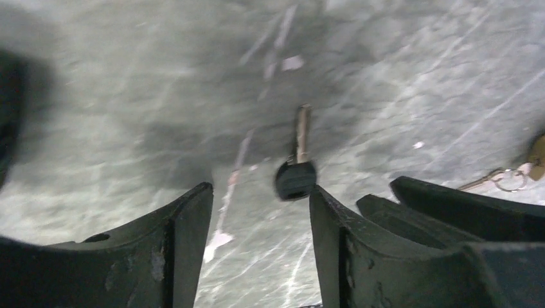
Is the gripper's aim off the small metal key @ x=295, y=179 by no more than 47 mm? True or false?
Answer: True
